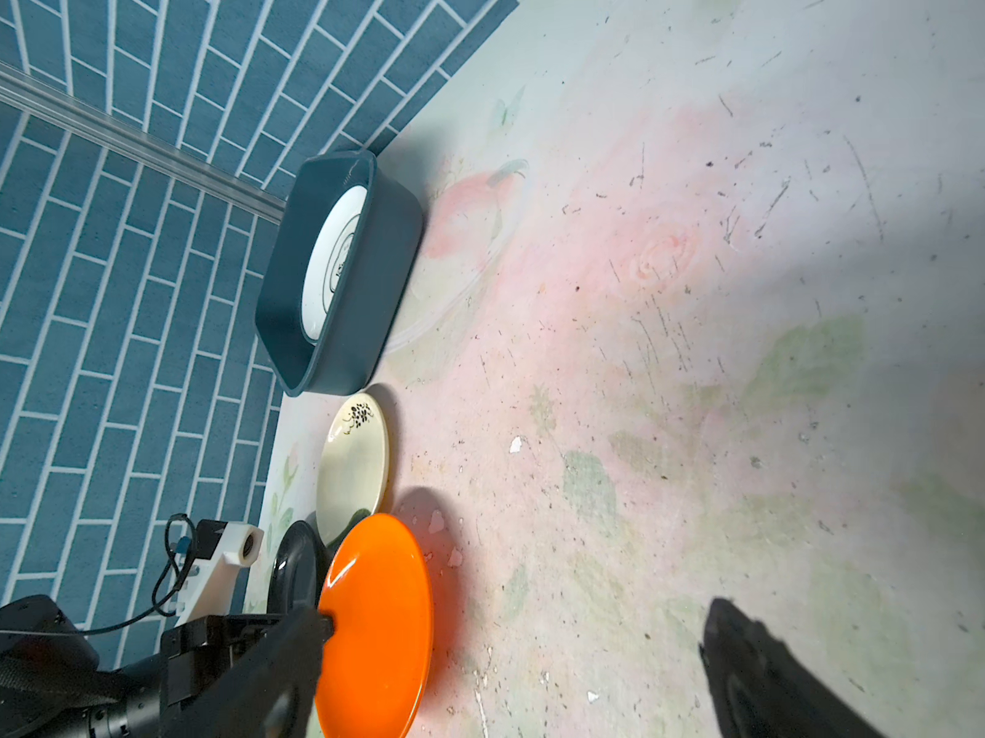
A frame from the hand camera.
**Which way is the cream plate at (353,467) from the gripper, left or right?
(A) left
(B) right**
(A) left

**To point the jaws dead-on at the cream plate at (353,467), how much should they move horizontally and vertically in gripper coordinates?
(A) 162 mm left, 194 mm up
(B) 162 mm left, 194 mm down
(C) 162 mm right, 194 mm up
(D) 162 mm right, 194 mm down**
(B) 162 mm left, 194 mm down

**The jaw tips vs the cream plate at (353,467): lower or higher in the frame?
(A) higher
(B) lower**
(B) lower

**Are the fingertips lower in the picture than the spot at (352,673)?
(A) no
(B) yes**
(A) no

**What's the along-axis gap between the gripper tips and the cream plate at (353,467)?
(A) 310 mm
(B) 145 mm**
(A) 310 mm

